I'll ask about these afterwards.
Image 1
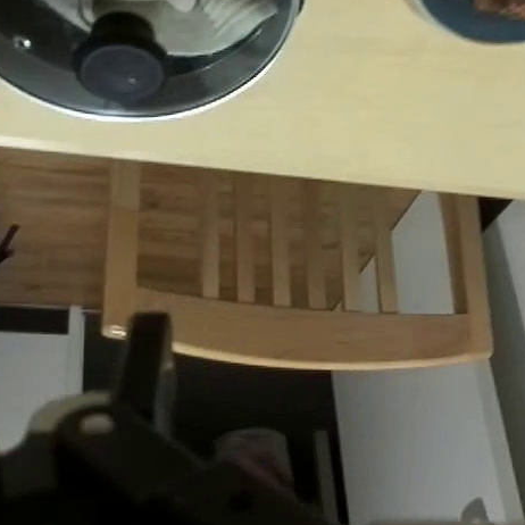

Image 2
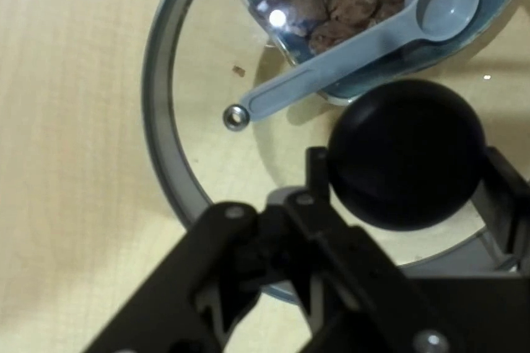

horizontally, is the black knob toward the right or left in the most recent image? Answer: right
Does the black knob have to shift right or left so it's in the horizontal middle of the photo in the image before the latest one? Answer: right
